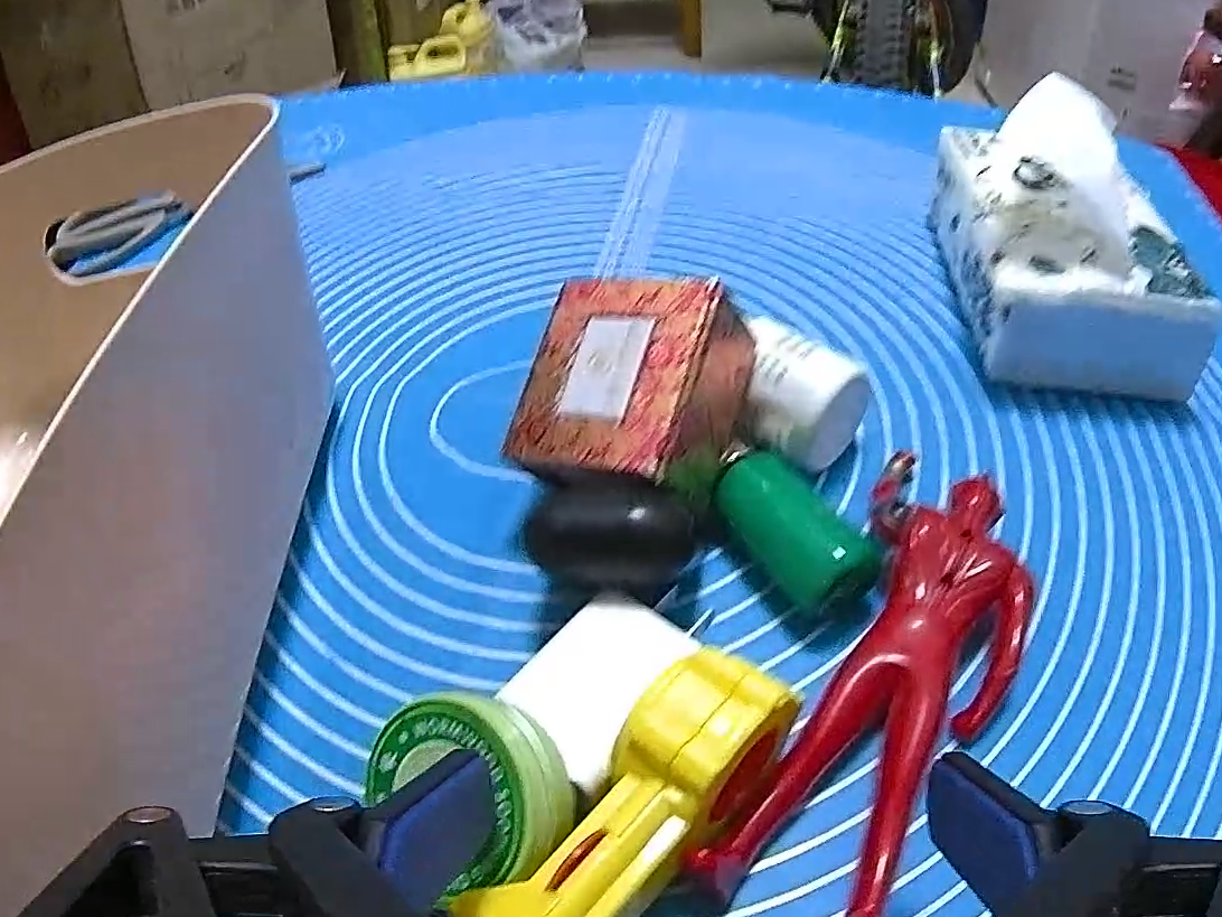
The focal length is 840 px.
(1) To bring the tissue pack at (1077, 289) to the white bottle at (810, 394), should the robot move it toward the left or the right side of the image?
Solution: left
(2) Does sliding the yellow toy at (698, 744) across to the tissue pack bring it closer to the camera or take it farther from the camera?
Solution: farther
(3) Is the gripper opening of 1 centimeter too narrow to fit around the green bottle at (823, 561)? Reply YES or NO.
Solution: YES
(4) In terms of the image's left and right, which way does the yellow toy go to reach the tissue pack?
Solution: right
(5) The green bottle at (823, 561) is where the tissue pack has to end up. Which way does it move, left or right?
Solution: left
